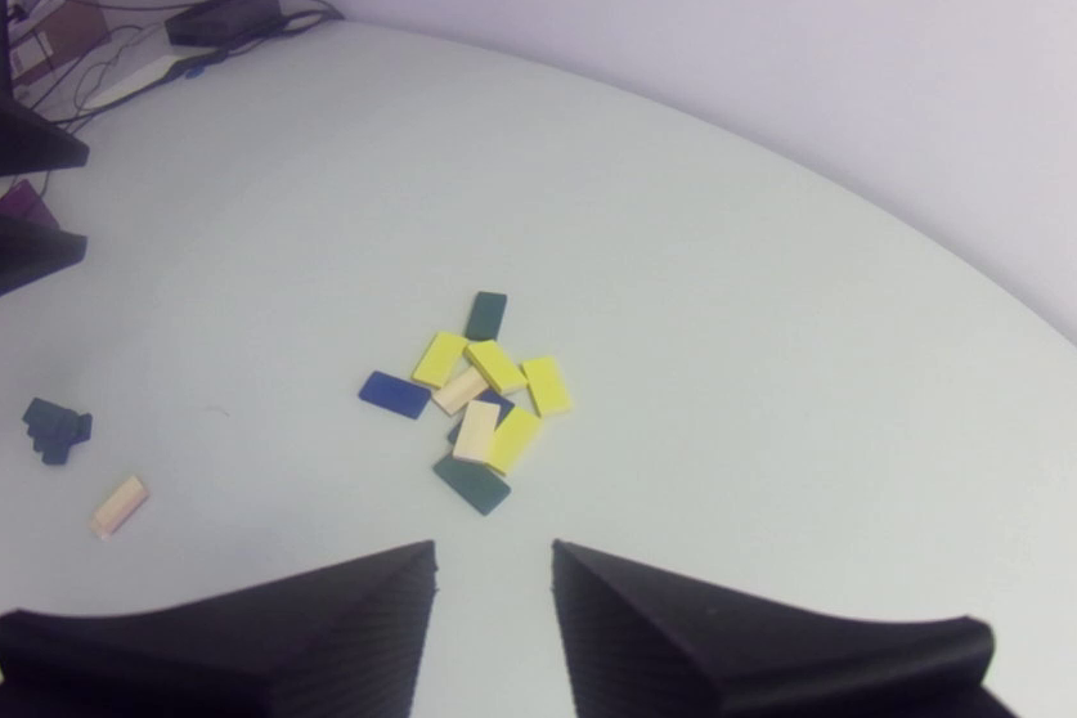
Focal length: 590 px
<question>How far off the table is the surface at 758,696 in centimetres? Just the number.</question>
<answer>25.0</answer>
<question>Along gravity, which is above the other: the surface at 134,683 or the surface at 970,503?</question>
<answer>surface at 134,683</answer>
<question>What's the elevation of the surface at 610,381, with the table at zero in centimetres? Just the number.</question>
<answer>0.0</answer>
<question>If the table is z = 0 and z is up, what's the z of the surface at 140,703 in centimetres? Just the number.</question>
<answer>25.0</answer>
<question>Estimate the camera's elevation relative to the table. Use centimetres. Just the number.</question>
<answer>30.3</answer>
